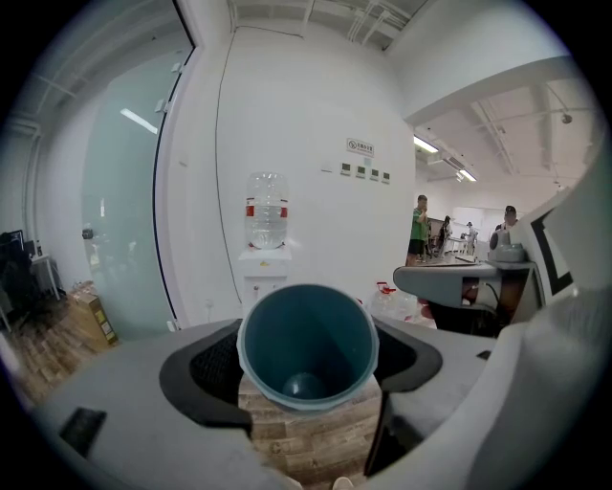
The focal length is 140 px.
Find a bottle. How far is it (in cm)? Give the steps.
Position in the image: (266, 188)
Endpoints: (264, 249), (268, 172)
Span in the image = √((268 − 264)² + (249 − 172)²) = 77 px
Real span ≈ 44.0 cm
Depth = focal length × real span ÷ span in the image = 140 × 44.0 ÷ 77 = 80.0 cm
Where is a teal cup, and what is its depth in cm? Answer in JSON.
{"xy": [307, 341], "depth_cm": 10.3}
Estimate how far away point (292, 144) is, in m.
0.911
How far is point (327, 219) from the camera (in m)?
1.091
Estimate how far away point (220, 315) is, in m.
1.051
